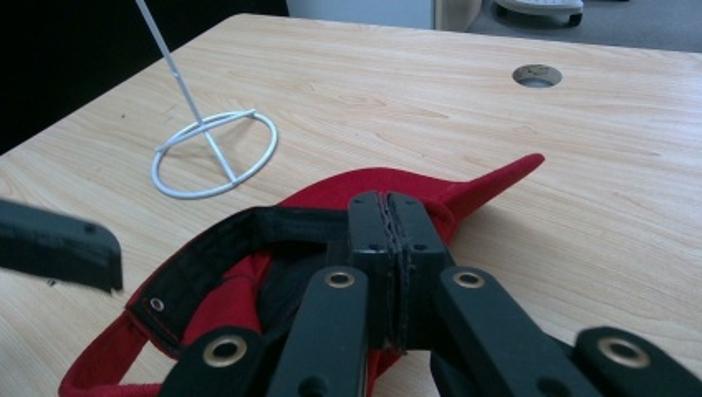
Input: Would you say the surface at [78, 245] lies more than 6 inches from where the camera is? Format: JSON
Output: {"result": false}
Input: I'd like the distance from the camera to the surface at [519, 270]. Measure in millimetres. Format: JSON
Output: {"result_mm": 243}
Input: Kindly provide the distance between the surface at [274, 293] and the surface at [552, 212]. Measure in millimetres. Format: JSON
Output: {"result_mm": 211}
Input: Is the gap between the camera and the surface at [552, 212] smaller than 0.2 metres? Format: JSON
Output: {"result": false}
